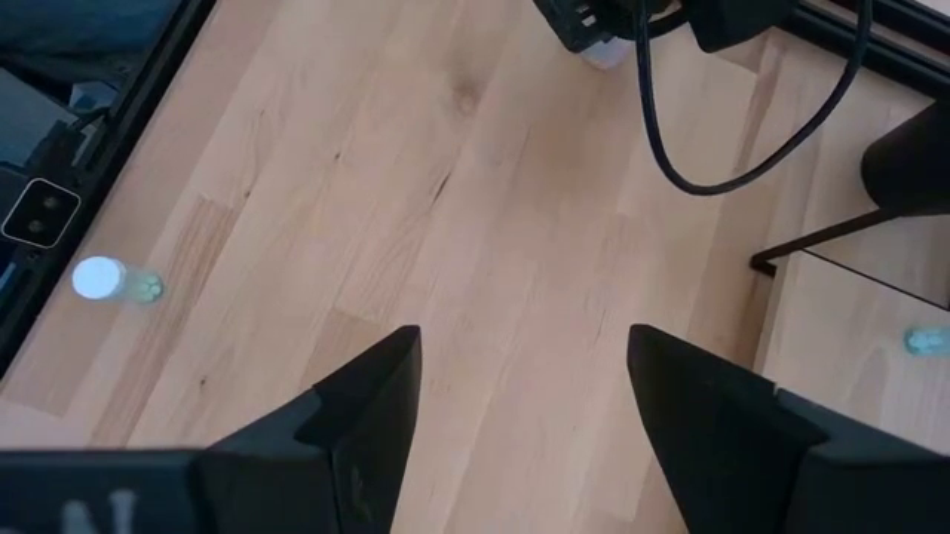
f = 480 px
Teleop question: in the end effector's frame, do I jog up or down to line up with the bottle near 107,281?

Move down.

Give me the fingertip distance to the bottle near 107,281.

It measures 30.8 cm.

